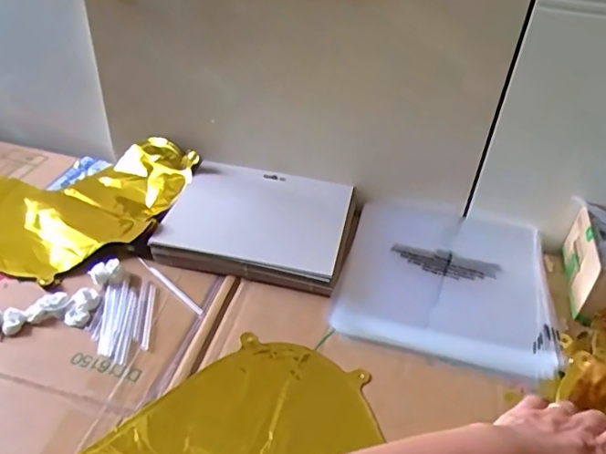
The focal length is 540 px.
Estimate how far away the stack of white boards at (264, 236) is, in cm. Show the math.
Edge pixels: (168, 211), (349, 246)
True span ≈ 20.9 cm
Span in pixels = sqrt((349 - 168)^2 + (246 - 211)^2) = 184 px
Distance from the camera = focal length * true span / span in pixels = 540 * 20.9 / 184 = 61.3 cm
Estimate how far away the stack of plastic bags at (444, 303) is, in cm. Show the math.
Edge pixels: (338, 279), (558, 334)
True span ≈ 24.3 cm
Span in pixels = sqrt((558 - 338)^2 + (334 - 279)^2) = 227 px
Distance from the camera = focal length * true span / span in pixels = 540 * 24.3 / 227 = 57.8 cm
